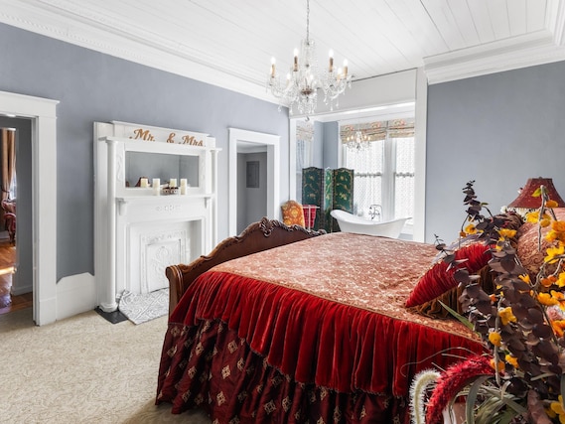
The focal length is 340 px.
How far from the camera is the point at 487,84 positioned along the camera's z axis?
3.70 m

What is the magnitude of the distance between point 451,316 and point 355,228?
4277 mm

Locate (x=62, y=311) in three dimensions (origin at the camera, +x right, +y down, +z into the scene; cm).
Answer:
(-206, 93, 322)

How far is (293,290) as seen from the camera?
5.65 ft

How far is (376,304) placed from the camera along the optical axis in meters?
1.53

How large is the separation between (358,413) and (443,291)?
2.03ft

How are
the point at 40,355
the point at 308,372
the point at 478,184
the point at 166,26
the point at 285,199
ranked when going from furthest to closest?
the point at 285,199, the point at 478,184, the point at 166,26, the point at 40,355, the point at 308,372

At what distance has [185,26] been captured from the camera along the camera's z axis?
127 inches

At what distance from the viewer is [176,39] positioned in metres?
3.52

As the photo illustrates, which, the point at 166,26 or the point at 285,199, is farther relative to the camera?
the point at 285,199

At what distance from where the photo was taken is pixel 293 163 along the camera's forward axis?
5.66m

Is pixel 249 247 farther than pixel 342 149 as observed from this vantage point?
No

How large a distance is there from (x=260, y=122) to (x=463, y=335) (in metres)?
4.34

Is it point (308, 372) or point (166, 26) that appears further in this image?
point (166, 26)

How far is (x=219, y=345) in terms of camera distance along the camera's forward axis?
1867 millimetres

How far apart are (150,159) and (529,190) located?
12.1ft

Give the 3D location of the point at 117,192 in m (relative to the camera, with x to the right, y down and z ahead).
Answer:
(-1.65, -0.20, 3.44)

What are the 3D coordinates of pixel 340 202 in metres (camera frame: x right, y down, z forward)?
(1.11, -0.19, 6.58)

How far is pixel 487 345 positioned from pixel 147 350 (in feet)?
8.56

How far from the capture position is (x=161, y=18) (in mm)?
3074

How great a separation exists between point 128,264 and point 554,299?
12.3 ft

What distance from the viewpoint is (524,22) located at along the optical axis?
3.06 meters

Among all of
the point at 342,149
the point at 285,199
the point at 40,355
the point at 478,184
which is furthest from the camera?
the point at 342,149
